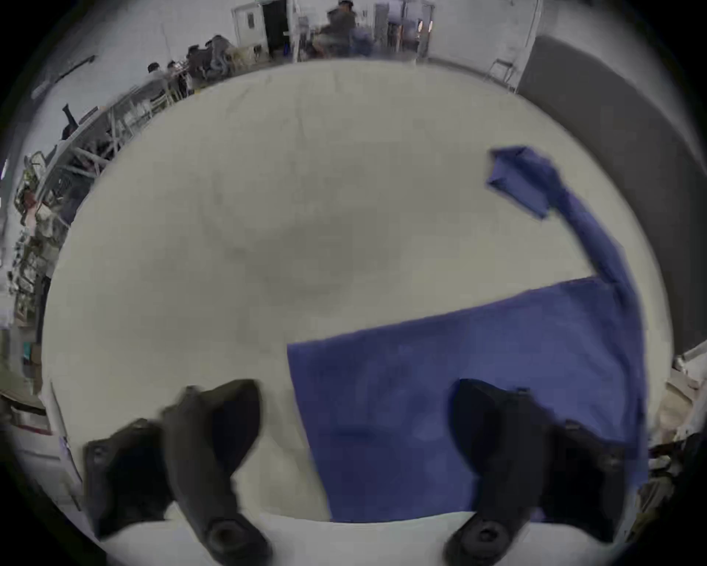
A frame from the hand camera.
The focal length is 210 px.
What's the z-distance of pixel column 417, row 116 from the camera? Use mm.
225 millimetres
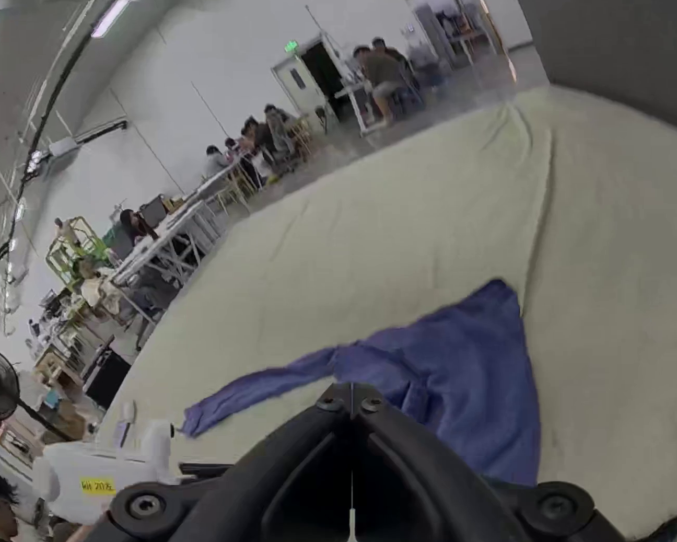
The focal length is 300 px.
What's the z-distance of pixel column 428, row 75 from the camera? Use mm.
4821 millimetres
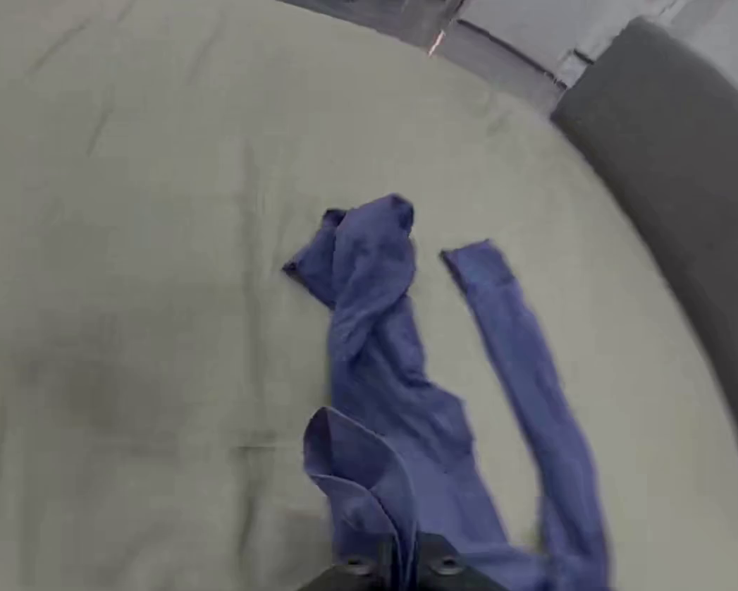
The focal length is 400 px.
What's the z-distance of pixel column 321, row 178 from the camera? Use mm.
420 millimetres
